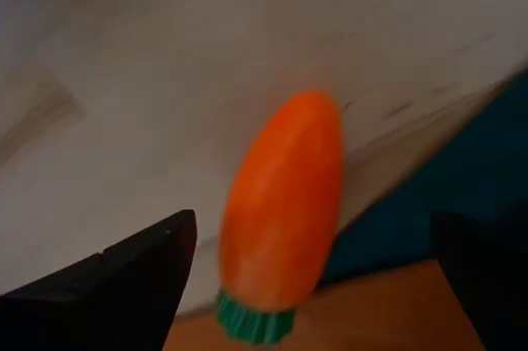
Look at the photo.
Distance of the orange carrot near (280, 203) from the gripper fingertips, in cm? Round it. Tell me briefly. About 2 cm.
